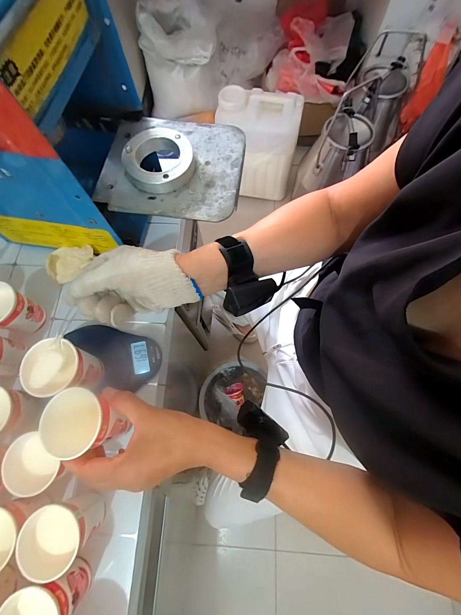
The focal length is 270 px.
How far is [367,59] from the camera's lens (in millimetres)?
1111

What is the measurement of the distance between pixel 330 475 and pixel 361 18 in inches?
76.42

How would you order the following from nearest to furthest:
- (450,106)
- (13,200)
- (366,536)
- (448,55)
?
1. (450,106)
2. (366,536)
3. (13,200)
4. (448,55)

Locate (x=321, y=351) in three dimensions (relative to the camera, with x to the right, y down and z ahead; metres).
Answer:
(0.104, 0.050, 0.309)

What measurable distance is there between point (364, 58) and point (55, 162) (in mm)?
1386

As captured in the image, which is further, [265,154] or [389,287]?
[265,154]

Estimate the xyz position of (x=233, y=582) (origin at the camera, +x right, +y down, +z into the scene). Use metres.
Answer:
(0.012, 1.038, 1.028)

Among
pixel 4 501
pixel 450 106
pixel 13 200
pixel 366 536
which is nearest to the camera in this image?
pixel 450 106

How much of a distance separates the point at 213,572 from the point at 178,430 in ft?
3.71

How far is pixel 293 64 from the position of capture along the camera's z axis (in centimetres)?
129.1

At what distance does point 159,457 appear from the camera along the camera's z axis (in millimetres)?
276

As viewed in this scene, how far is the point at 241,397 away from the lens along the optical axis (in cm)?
94.6

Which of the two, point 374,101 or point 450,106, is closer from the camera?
point 450,106

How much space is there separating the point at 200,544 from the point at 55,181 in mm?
1261

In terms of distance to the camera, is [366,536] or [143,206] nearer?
[366,536]

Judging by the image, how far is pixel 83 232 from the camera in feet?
1.38

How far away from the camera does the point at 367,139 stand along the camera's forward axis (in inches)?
39.86

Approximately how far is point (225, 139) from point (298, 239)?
0.20 m

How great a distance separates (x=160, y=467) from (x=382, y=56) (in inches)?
62.72

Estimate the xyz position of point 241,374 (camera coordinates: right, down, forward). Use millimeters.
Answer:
(42, 248, 1003)

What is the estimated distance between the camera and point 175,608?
3.101ft

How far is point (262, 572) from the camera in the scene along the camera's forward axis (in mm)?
1044

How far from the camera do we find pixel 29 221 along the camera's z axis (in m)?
0.42
